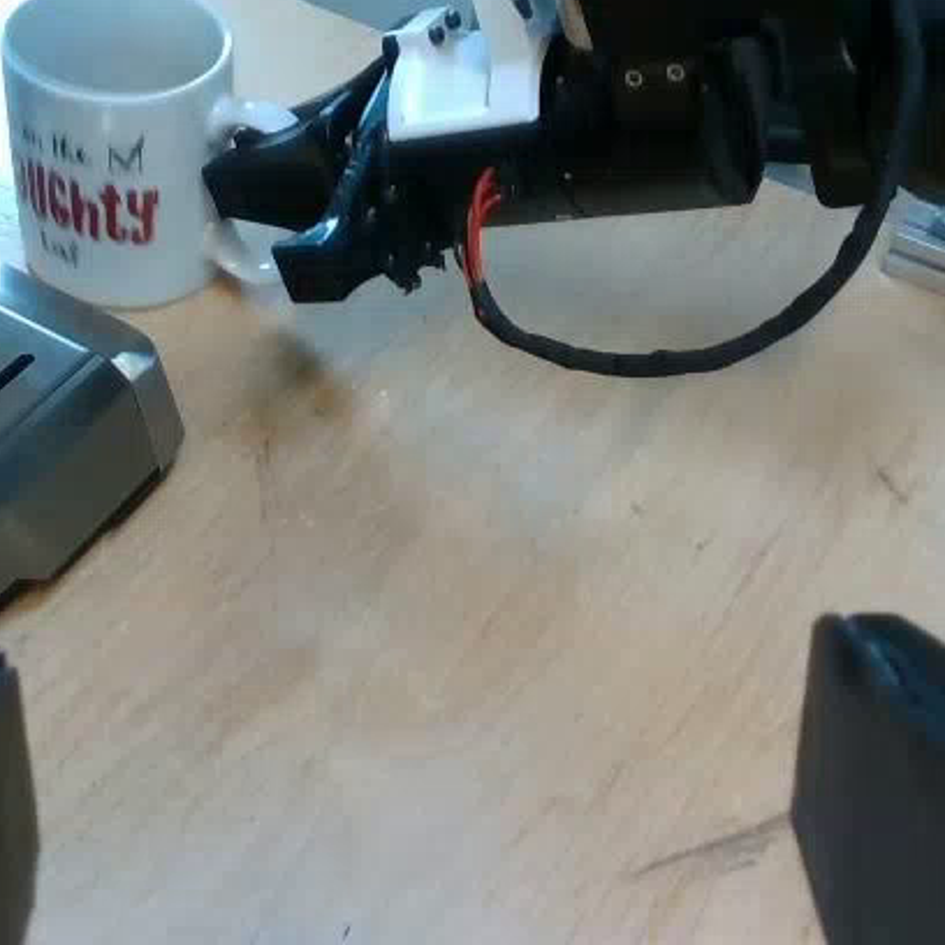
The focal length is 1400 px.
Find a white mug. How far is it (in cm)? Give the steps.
Position in the image: (116, 66)
Edge pixels: (15, 155), (293, 124)
Apparent size = sqrt((293 - 15)**2 + (155 - 124)**2) = 280 px
Real size ~ 9.8 cm
Distance = focal length * real size / apparent size = 1400 * 9.8 / 280 = 49.0 cm
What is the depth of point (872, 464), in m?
0.511
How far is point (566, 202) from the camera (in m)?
0.421
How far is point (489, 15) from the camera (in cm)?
40.3
